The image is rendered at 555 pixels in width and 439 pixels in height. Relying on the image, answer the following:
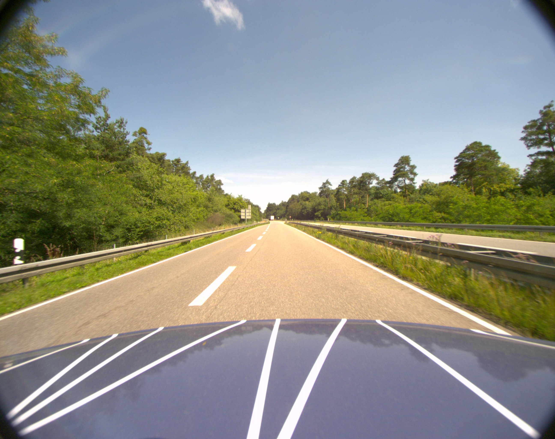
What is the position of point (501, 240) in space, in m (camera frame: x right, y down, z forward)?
(12.85, 1.09, 11.24)

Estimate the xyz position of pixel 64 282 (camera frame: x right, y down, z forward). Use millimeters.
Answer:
(-6075, 1722, 5538)

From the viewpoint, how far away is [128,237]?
16.7 m

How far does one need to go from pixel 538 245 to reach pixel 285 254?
12198 millimetres

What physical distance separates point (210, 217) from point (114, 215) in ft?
70.2

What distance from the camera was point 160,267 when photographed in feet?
24.3

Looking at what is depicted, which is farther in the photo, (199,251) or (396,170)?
(396,170)

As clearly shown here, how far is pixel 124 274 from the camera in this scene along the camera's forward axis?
6.50 m

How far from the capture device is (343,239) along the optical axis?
11645 mm

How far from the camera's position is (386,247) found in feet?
20.6

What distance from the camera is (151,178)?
23.3 m

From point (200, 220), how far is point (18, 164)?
24605 mm

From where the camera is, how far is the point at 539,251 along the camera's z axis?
7919 millimetres

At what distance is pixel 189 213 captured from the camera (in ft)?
94.8

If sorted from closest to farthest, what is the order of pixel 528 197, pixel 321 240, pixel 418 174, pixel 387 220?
1. pixel 321 240
2. pixel 387 220
3. pixel 528 197
4. pixel 418 174

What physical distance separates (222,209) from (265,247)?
107 ft

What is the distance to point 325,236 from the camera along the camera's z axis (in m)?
13.9

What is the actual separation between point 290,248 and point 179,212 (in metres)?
21.3

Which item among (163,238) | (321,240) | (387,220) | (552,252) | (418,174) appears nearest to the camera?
(552,252)

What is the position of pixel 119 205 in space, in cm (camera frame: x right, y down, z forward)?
(-1258, -132, 1538)

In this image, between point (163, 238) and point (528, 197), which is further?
point (528, 197)

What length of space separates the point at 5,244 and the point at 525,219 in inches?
1318
